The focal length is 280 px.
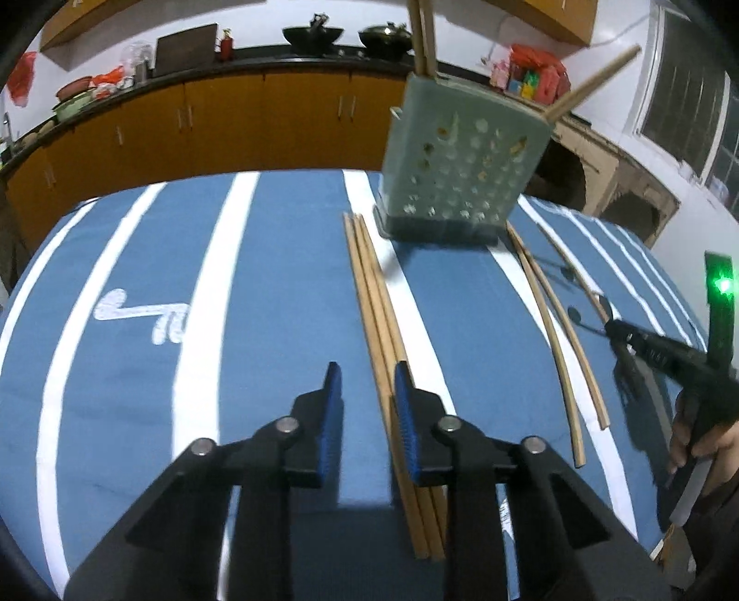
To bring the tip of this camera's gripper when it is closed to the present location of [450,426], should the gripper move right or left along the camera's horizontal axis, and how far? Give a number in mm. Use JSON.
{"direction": "right", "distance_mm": 24}

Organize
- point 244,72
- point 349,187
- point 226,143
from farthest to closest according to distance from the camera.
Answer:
point 226,143
point 244,72
point 349,187

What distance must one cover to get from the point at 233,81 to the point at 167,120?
37.2cm

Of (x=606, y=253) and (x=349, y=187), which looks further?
(x=606, y=253)

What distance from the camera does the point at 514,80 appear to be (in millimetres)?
1299

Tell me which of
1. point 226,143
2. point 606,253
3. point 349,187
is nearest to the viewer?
point 349,187

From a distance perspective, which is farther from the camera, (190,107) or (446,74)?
(446,74)

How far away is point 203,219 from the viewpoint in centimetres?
23.5

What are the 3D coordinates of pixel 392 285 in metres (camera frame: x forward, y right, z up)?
(0.213, 0.018, 0.013)

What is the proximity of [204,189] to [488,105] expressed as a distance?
0.986 ft

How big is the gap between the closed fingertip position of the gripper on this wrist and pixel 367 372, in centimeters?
3.1

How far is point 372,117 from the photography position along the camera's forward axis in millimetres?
1137

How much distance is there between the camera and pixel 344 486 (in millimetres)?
117

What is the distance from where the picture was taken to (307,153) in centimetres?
123.0

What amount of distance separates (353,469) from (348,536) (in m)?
0.04

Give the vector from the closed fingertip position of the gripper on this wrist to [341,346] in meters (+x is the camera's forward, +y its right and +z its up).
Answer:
(0.040, -0.016, 0.008)

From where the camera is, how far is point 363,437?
0.14 metres

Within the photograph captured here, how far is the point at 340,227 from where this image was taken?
25.2 centimetres

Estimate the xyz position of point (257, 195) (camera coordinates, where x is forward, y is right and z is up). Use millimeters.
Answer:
(272, -120, 114)

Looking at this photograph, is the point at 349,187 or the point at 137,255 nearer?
the point at 137,255

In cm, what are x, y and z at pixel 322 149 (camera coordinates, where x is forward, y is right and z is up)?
(122.7, -22.5, 74.2)

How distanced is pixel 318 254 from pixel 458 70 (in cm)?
200.0

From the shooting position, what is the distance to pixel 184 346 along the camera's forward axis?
150 millimetres

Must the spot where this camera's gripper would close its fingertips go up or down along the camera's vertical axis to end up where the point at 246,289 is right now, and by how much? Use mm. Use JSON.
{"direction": "up", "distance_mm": 43}

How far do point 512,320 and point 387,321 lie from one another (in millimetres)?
106

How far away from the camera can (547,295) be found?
0.775ft

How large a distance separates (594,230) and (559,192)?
0.92 metres
